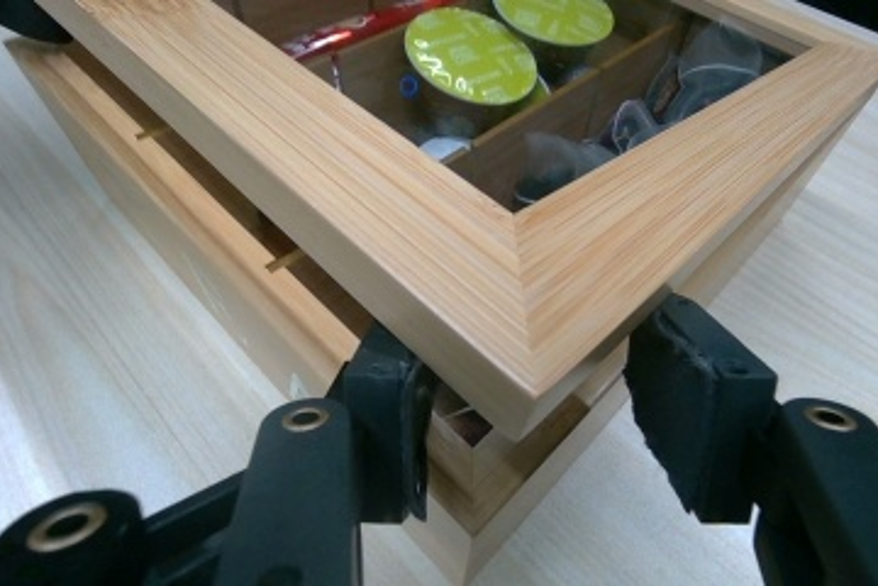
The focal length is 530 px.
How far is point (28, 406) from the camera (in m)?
0.182
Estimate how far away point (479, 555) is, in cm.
11.3
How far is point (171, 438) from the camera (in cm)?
17.8
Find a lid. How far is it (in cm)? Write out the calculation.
Position in the image: (467, 54)
Edges: (411, 27), (531, 87)
Apparent span = √((531 − 411)² + (87 − 27)²) = 134 px
Real span ≈ 5.1 cm
Distance = focal length × real span ÷ apparent span = 530 × 5.1 ÷ 134 = 20.2 cm
